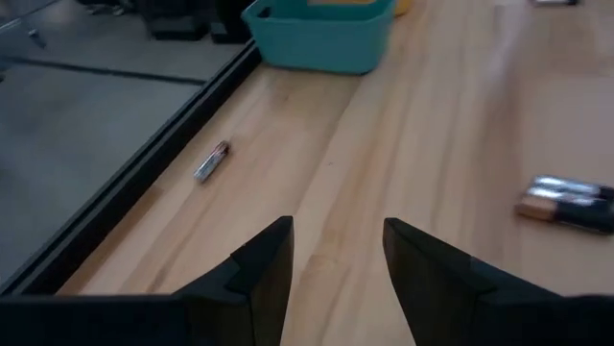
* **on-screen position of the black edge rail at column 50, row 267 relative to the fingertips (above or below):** Below.
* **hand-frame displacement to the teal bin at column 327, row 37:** Right by 7 mm; up by 79 mm; forward by 232 mm.
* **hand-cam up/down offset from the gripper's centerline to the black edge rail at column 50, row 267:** Down by 70 mm.
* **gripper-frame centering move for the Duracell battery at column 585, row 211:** Right by 153 mm; down by 26 mm.
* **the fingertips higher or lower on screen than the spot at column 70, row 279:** Higher.
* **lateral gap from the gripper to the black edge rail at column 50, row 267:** Left by 181 mm.
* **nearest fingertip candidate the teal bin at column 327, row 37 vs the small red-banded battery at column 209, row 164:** The small red-banded battery.
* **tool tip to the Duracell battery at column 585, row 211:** 169 mm.
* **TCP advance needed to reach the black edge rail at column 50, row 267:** 73 mm.
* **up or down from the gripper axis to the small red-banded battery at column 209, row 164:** Down.
